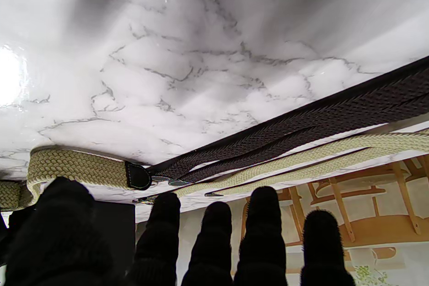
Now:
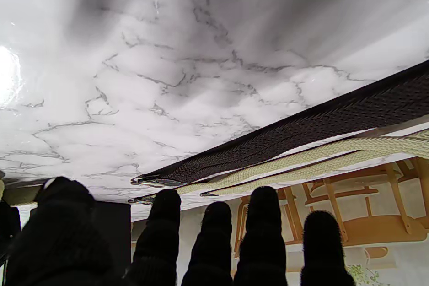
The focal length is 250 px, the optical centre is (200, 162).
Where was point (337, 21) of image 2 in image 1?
[349, 10]
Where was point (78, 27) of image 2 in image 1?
[82, 19]
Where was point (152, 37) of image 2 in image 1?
[159, 28]
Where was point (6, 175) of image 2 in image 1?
[11, 174]
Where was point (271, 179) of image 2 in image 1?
[277, 178]
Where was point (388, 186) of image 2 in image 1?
[395, 186]
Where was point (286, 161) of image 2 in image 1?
[293, 160]
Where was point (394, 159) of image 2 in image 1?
[402, 157]
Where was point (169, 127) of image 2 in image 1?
[175, 124]
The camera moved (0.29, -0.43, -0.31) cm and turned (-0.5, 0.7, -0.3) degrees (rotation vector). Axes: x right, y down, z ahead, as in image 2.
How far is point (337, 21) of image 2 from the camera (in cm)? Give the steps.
Same point in image 1: (349, 10)
Lens distortion: small
Without the rotation = (349, 10) rotated by (0.5, -0.7, 0.3) degrees = (346, 9)
Parallax in y = 9 − 21 = -12 px
Pixels from centre = 9 − 162 = -153 px
Depth = (focal length × move down − pixels from centre × move ahead) / parallax = (250 × (-0.43) − (-153) × (-0.31)) / (-12) = (-107.5 − 47.43) / (-12) = -154.93 / (-12) = 12.9 cm
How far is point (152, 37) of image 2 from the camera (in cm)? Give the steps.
Same point in image 1: (159, 28)
Lens distortion: small
Without the rotation = (159, 28) rotated by (0.5, -0.7, 0.3) degrees = (156, 25)
Parallax in y = 25 − 37 = -12 px
Pixels from centre = 25 − 162 = -137 px
Depth = (focal length × move down − pixels from centre × move ahead) / parallax = (250 × (-0.43) − (-137) × (-0.31)) / (-12) = (-107.5 − 42.47) / (-12) = -149.97 / (-12) = 12.5 cm
